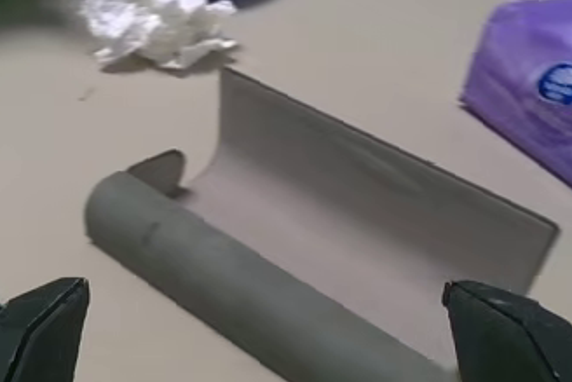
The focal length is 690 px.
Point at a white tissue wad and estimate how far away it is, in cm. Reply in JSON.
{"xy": [143, 16], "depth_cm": 39.8}
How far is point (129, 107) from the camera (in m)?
0.37
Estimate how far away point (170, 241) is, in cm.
25.7
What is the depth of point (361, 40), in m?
0.47
